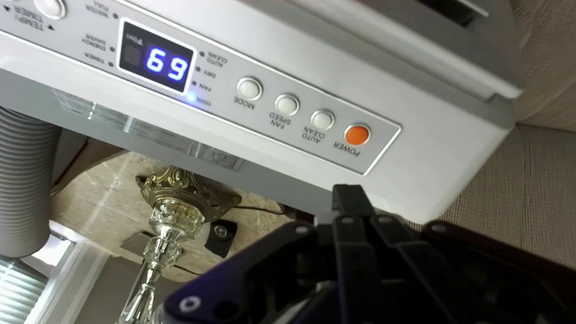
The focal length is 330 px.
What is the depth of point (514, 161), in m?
0.667
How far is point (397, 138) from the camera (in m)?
0.226
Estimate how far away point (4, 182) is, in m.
0.677
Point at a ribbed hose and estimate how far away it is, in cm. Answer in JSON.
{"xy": [25, 179], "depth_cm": 69.8}
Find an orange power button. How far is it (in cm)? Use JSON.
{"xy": [357, 134], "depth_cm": 22.4}
